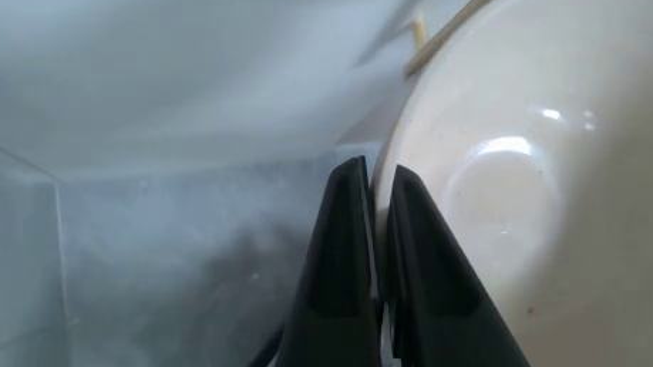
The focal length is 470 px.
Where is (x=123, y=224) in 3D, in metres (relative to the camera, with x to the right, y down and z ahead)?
(-0.346, 0.070, 0.798)

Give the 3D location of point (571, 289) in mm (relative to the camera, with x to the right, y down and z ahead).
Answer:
(98, 42, 180)

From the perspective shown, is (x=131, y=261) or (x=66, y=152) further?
(x=131, y=261)

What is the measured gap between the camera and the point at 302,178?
89.5 cm

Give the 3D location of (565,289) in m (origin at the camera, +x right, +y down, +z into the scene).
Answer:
(0.096, 0.042, 0.181)

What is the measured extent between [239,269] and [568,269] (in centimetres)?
71.8

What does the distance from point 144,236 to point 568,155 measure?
2.474 ft

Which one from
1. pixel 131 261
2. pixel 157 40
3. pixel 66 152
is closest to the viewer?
pixel 157 40

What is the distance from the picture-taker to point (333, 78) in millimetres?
415

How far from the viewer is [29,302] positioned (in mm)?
616

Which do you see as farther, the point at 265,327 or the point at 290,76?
the point at 265,327

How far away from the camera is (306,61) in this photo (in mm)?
368

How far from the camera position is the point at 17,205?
0.611m

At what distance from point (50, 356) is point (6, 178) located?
0.270 meters

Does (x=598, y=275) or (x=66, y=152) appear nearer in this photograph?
(x=598, y=275)

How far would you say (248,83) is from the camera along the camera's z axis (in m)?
0.396

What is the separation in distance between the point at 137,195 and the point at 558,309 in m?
0.756

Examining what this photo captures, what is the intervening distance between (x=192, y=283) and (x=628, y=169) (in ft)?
2.477

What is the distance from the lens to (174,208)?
823 mm

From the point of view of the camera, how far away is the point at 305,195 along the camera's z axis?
892 millimetres

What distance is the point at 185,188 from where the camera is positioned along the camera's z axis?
833mm

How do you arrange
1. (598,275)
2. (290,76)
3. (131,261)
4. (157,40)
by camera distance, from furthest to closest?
(131,261) → (290,76) → (157,40) → (598,275)

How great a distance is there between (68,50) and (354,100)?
273mm
